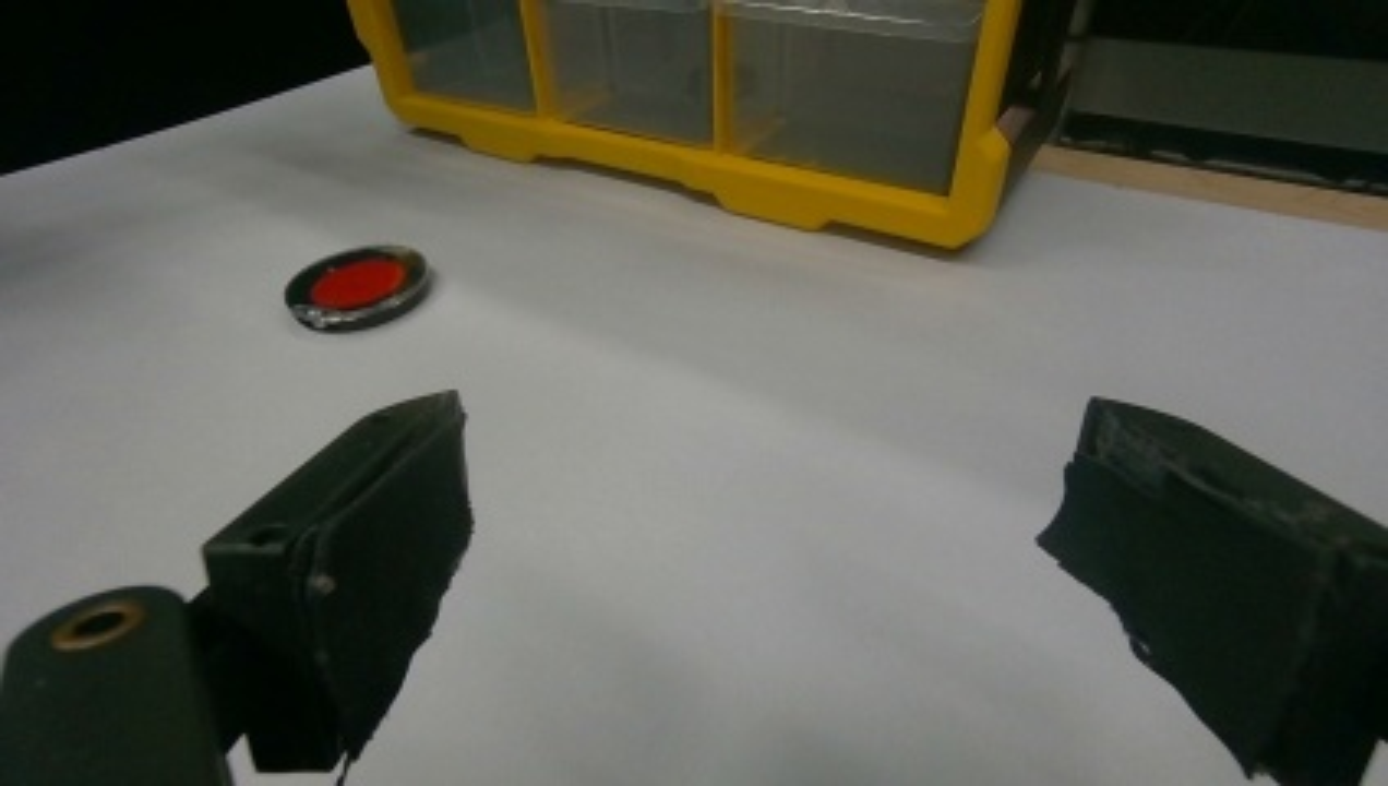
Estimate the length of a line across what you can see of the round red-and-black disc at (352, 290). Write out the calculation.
True size ~ 5.8 cm
Opposite edges: (292, 310), (426, 266)
Apparent size = sqrt((426 - 292)**2 + (310 - 266)**2) = 141 px
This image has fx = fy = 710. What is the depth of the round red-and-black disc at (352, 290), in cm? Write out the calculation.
Depth = focal length * true size / apparent size = 710 * 5.8 / 141 = 29.2 cm
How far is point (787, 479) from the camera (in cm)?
22.3
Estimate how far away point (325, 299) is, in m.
0.306
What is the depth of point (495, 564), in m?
0.203
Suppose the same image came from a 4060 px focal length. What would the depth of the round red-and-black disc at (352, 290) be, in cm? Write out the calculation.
Depth = focal length * true size / apparent size = 4060 * 5.8 / 141 = 167.0 cm
